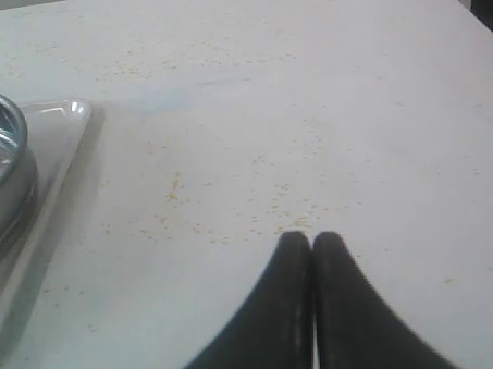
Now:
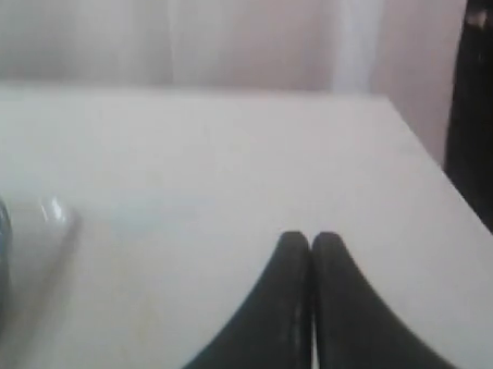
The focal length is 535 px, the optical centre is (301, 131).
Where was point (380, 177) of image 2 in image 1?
[403, 31]
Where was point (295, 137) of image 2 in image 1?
[308, 4]
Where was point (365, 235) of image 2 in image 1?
[392, 91]
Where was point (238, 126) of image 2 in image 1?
[247, 3]
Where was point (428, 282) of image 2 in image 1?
[463, 126]
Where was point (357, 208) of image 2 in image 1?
[381, 65]
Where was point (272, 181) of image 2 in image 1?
[289, 52]
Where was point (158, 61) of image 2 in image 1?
out of view
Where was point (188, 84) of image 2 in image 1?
out of view
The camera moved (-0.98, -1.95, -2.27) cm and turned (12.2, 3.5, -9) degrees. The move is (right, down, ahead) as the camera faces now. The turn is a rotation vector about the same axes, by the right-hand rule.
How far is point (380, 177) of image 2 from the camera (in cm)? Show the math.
Same point in image 1: (403, 31)
Lens distortion: small
With the camera's turn undone = (403, 31) rotated by (-12.2, -3.5, 9) degrees = (374, 160)
Shift in y = 160 - 177 = -17 px
Pixels from centre = 160 - 131 = 29 px
Depth = (focal length × move down - pixels from centre × move ahead) / shift = (535 × (-1.95) - 29 × (-2.27)) / (-17) = (-1043.25 - (-65.83)) / (-17) = -977.42 / (-17) = 57.5 cm
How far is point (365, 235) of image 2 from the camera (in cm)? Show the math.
Same point in image 1: (392, 91)
Lens distortion: small
With the camera's turn undone = (392, 91) rotated by (-12.2, -3.5, 9) degrees = (356, 217)
Shift in y = 217 - 235 = -18 px
Pixels from centre = 217 - 131 = 86 px
Depth = (focal length × move down - pixels from centre × move ahead) / shift = (535 × (-1.95) - 86 × (-2.27)) / (-18) = (-1043.25 - (-195.22)) / (-18) = -848.03 / (-18) = 47.1 cm
